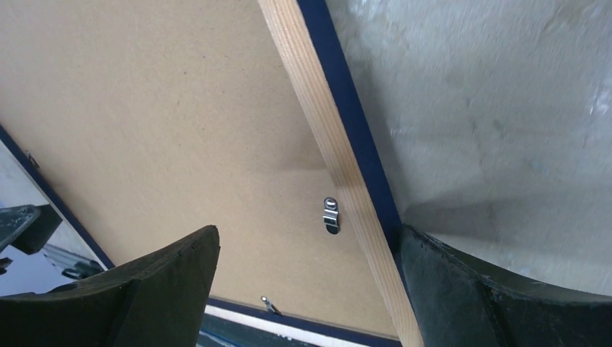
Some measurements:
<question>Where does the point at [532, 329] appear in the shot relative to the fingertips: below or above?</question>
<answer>below</answer>
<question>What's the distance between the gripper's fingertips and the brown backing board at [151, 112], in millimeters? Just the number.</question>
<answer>138</answer>
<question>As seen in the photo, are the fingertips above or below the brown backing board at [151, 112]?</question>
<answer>below</answer>
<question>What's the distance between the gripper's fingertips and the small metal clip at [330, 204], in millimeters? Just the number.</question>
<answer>24</answer>
